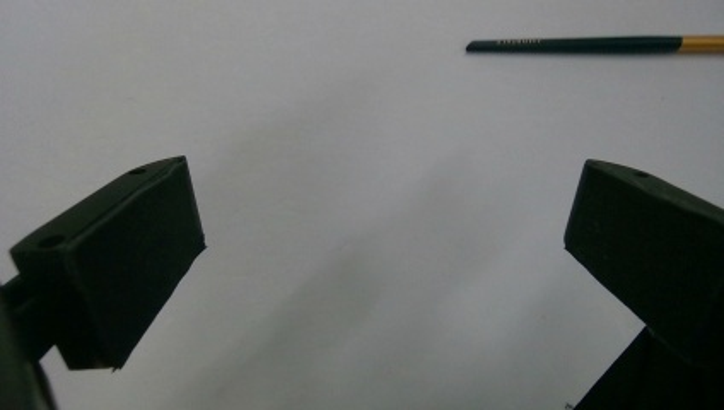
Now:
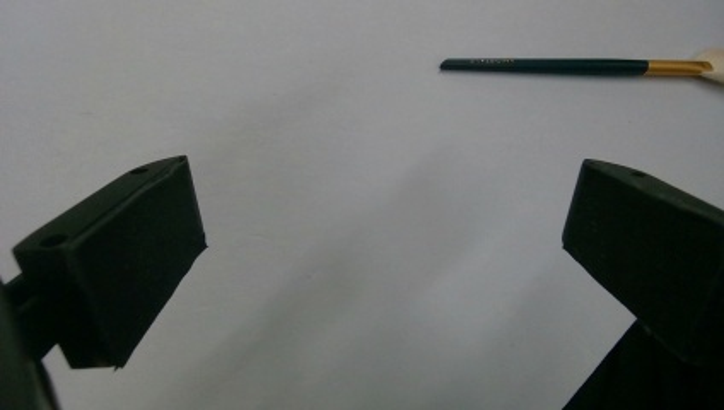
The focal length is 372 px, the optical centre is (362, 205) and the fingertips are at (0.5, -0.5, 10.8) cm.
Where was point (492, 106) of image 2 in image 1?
[519, 87]
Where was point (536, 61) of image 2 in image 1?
[565, 40]
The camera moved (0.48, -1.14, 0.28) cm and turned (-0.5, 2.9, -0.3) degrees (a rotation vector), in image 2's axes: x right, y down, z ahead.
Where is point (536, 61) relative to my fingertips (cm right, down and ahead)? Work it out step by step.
In image 1: (565, 40)
Lens distortion: small
With the camera's turn undone = (565, 40) rotated by (0.5, -2.9, 0.3) degrees = (543, 41)
Shift in y = 41 − 61 = -20 px
Pixels from centre = 41 − 205 = -164 px
Depth = (focal length × move down − pixels from centre × move ahead) / shift = (372 × (-1.14) − (-164) × 0.28) / (-20) = (-424.08 − (-45.92)) / (-20) = -378.16 / (-20) = 18.9 cm
Right of the camera = (x − centre x) × depth / focal length = (536 − 362) × 18.9 / 372 = 8.8 cm
Down from the camera = (y − centre y) × depth / focal length = (61 − 205) × 18.9 / 372 = -7.3 cm
From the fingertips = (right, down, depth) − fingertips = (8.8, -7.3, 18.9) − (0.5, -0.5, 10.8) = (8.3, -6.8, 8.1) cm
Would closing now pinch that exact spot? no
